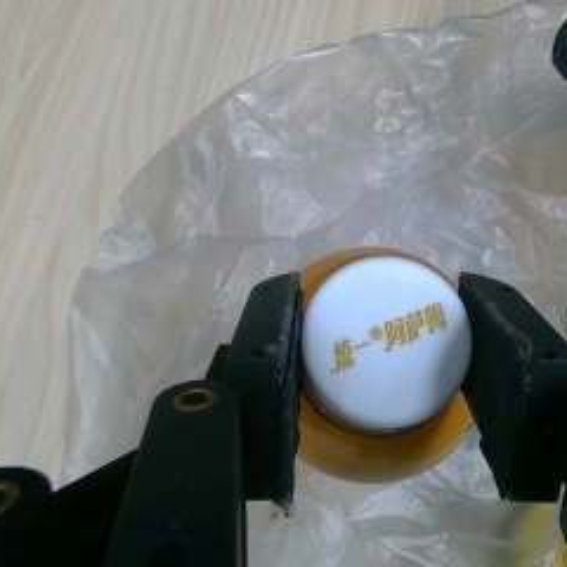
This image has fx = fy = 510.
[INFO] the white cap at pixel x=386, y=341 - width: 3.0 centimetres
